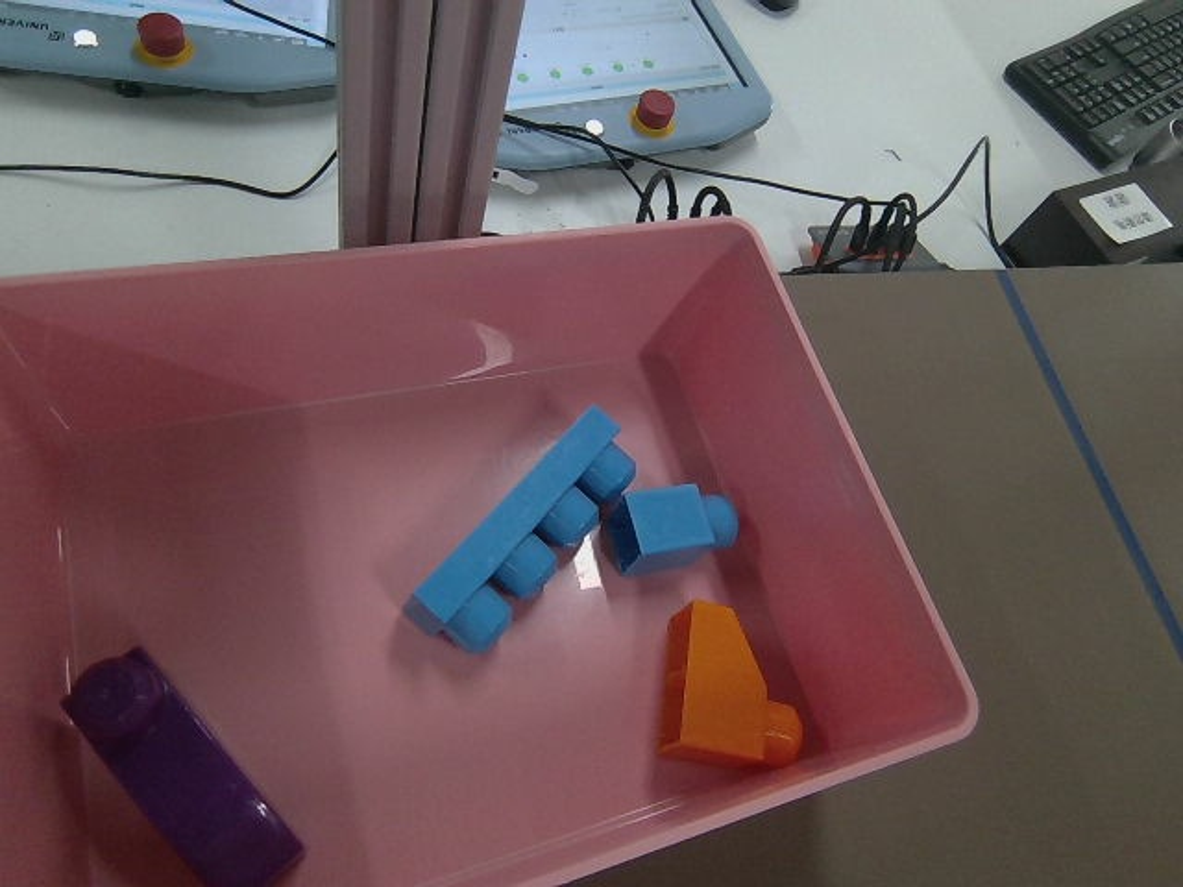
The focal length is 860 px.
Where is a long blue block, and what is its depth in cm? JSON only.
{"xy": [551, 507], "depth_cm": 38.8}
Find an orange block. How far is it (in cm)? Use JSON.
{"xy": [721, 719], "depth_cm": 36.1}
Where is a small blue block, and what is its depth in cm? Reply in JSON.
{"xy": [662, 527], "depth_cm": 39.5}
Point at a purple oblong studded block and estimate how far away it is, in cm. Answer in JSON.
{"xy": [137, 721], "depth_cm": 28.9}
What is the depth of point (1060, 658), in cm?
45.5
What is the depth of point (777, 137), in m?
0.763
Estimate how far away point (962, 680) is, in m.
0.320
